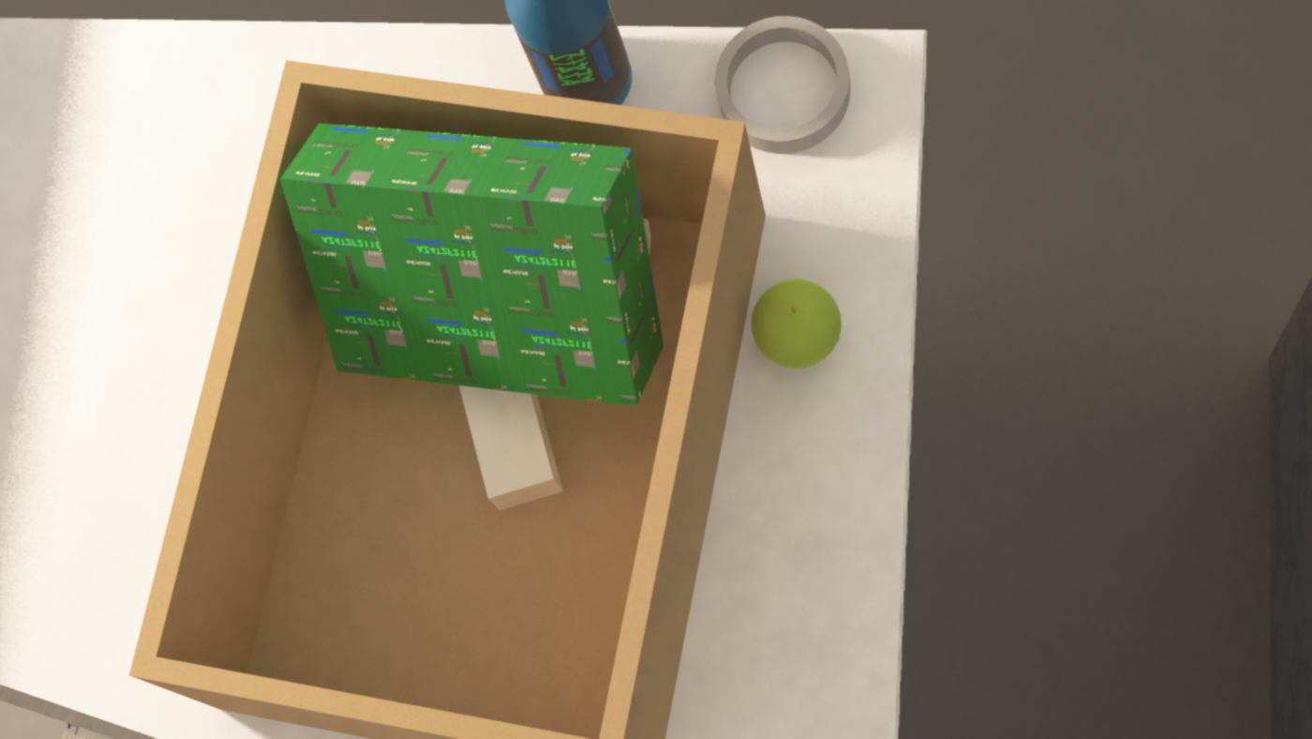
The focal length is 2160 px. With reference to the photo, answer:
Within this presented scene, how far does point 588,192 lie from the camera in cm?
128.1

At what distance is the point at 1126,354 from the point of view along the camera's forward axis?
2.280 m

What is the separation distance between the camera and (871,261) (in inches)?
58.04

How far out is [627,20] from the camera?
96.73 inches

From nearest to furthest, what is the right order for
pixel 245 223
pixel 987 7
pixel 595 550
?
pixel 245 223, pixel 595 550, pixel 987 7

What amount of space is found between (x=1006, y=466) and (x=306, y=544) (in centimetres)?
100.1

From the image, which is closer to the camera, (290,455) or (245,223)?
(245,223)

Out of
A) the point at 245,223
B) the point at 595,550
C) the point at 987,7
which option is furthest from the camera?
the point at 987,7

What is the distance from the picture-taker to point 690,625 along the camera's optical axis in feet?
4.665

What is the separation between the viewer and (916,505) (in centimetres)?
226.4

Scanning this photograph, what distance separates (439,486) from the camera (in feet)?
4.810

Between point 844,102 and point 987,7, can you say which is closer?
point 844,102

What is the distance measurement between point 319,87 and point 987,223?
44.04 inches

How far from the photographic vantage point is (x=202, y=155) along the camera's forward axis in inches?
61.38

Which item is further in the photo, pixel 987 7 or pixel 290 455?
pixel 987 7

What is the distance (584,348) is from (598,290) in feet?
0.171

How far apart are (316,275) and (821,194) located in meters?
0.355

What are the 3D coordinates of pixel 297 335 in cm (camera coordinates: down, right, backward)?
(-2.3, -24.0, -144.3)

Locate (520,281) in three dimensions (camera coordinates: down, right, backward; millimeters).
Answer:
(-54, -83, -1329)

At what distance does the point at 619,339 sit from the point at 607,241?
0.253 ft

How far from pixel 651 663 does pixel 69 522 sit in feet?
1.493

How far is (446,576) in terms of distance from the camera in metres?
1.449

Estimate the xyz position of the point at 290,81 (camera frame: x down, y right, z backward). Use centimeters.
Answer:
(-18.4, -23.4, -137.7)
